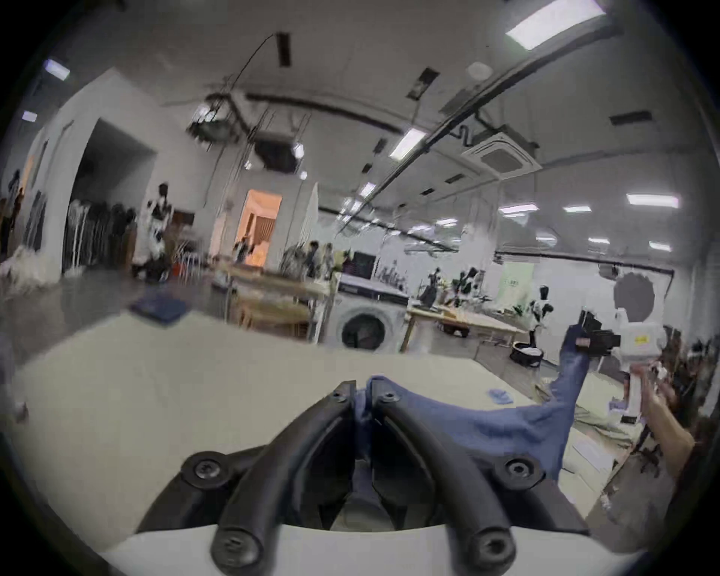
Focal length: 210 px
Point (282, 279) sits 1613 mm from the camera.
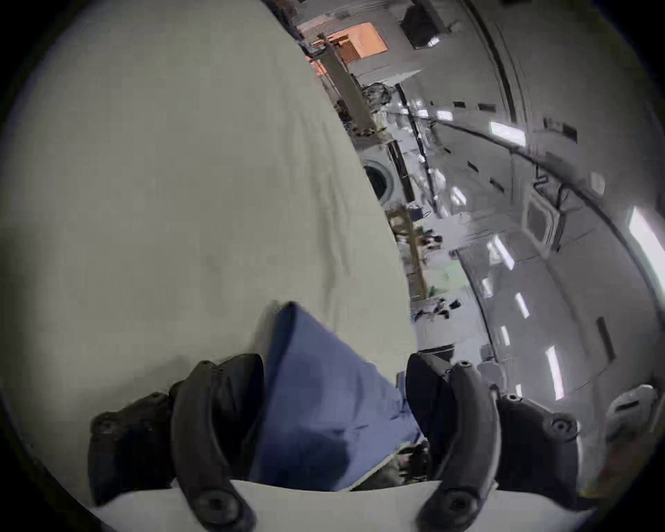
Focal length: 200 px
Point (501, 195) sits 5847 mm from the camera.
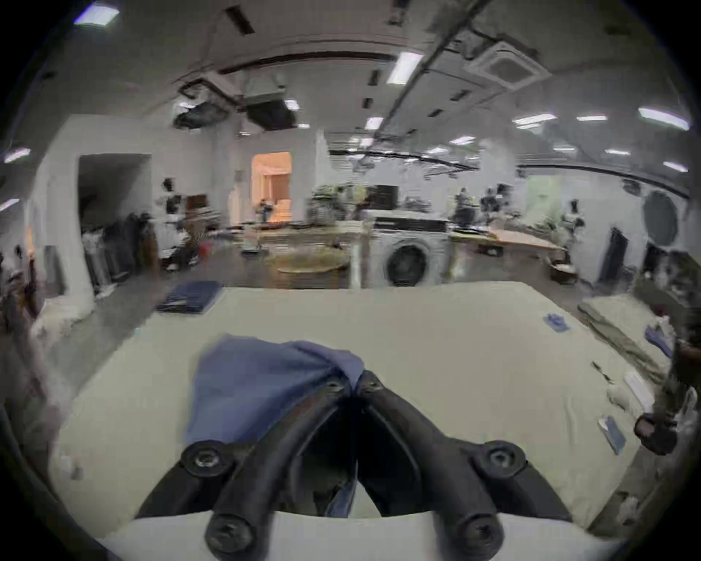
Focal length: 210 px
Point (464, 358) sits 529 mm from the camera.
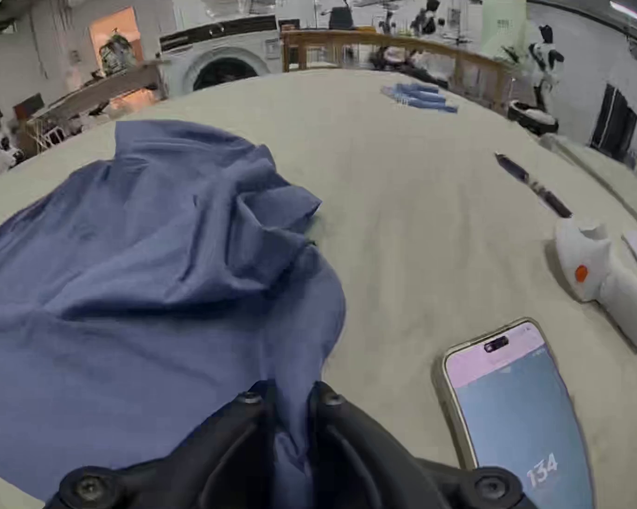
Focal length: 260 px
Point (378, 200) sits 209 mm from the camera.
